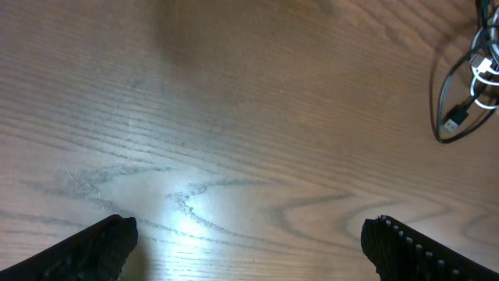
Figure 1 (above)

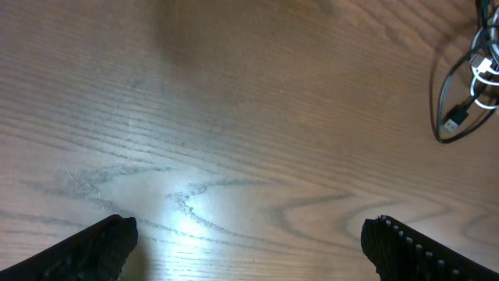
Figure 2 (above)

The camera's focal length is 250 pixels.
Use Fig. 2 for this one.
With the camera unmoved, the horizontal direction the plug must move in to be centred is left.
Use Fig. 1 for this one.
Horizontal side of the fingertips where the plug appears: right
